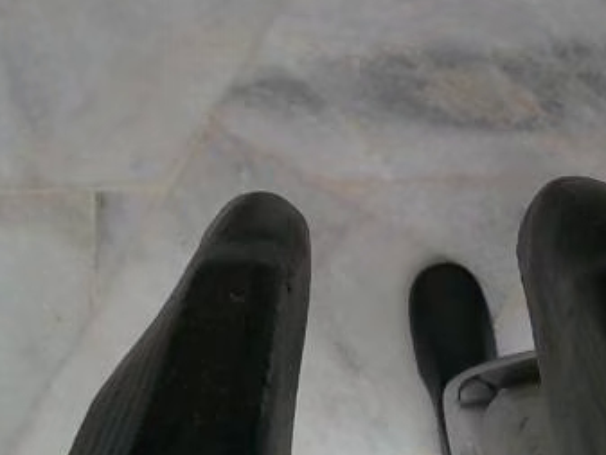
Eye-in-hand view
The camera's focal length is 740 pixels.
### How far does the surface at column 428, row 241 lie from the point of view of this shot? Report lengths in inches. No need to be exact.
Close to 26 in.

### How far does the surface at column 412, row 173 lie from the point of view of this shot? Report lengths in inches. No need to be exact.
Close to 26 in.

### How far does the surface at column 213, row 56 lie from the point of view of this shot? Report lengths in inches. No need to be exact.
Close to 27 in.

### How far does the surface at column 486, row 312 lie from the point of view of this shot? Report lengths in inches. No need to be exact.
Close to 25 in.

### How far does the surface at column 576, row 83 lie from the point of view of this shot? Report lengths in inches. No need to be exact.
Close to 25 in.

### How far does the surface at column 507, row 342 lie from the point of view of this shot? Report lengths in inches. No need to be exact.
Close to 26 in.

